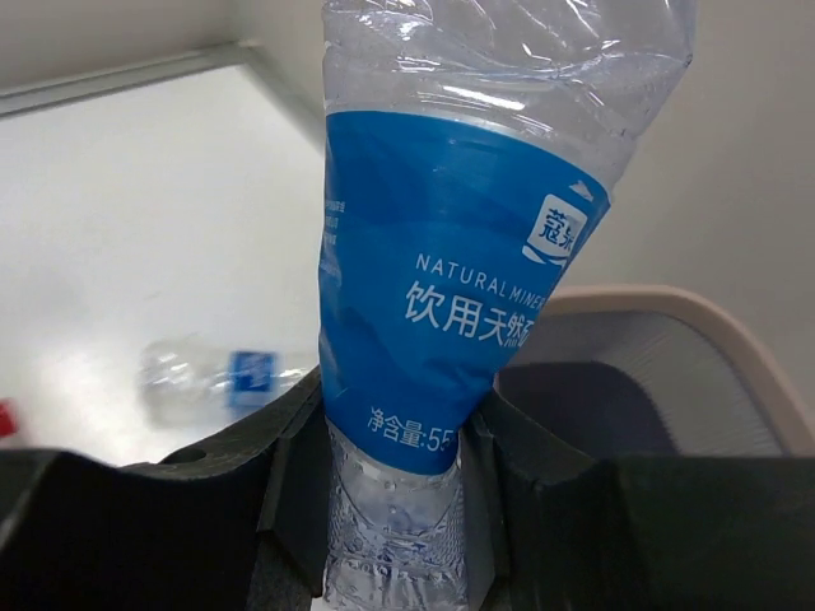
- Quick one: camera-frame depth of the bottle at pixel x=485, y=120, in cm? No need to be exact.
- 8cm.
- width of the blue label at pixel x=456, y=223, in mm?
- 45mm.
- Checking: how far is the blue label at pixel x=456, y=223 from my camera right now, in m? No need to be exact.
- 0.08m.
